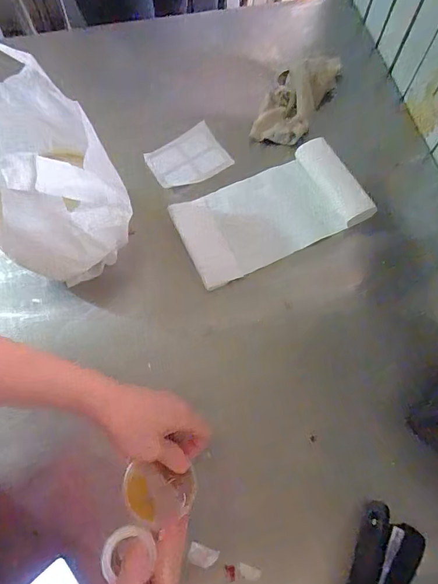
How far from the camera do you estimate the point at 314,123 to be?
680 millimetres

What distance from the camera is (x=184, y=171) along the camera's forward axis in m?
0.645

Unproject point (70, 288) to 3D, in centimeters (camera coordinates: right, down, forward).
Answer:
(-20.8, -0.5, 58.1)

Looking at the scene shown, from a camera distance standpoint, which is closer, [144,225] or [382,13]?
[144,225]

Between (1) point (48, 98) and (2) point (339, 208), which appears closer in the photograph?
(1) point (48, 98)

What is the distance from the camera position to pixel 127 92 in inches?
33.99

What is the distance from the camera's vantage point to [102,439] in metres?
0.502

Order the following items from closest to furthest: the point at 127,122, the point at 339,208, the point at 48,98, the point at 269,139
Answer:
the point at 48,98 → the point at 339,208 → the point at 269,139 → the point at 127,122

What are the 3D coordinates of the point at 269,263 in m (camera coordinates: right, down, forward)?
(0.071, -0.040, 0.586)

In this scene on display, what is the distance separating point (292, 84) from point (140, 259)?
0.383 metres

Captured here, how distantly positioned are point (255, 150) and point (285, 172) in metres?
0.074

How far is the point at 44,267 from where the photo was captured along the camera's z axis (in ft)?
1.639

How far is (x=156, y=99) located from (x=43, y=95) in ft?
1.435

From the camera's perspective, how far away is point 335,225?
23.47 inches

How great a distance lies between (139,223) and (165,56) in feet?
1.362

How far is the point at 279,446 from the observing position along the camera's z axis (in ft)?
1.834

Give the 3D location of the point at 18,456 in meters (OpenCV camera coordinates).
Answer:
(-0.241, 0.197, 0.496)

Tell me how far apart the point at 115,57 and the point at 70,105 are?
0.391 metres

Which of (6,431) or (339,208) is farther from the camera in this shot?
(339,208)

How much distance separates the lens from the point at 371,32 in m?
0.762

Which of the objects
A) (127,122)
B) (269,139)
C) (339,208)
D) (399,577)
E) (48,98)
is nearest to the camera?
(399,577)

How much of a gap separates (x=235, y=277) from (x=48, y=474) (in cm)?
33.7

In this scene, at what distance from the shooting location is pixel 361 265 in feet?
2.023
